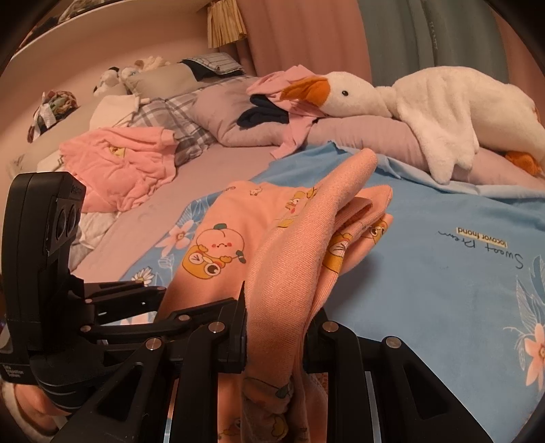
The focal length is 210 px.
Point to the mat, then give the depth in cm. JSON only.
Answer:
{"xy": [443, 273], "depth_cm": 18.4}

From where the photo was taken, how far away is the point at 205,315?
0.396 ft

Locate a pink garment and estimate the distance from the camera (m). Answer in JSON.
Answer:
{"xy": [119, 164], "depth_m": 0.509}

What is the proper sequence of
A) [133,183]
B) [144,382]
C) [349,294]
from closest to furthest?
[144,382], [349,294], [133,183]

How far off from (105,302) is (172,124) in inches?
29.58

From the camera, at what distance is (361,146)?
406mm

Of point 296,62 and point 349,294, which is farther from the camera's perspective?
point 296,62

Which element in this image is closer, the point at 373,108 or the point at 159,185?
the point at 373,108

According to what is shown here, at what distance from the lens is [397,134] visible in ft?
1.154

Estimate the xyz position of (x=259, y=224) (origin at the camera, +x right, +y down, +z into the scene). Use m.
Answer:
(-0.010, -0.009, 0.177)

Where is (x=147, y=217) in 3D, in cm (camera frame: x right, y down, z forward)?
(-30.5, -4.3, 45.4)

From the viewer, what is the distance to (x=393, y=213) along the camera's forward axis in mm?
272

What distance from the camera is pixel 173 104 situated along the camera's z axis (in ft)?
2.356

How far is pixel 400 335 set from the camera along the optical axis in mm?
157

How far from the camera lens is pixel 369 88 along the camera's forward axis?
0.417 metres

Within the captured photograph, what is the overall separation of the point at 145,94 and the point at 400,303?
119.8cm

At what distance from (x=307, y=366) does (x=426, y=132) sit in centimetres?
45.0

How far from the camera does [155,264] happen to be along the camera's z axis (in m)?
0.315

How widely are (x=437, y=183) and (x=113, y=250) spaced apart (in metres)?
0.682
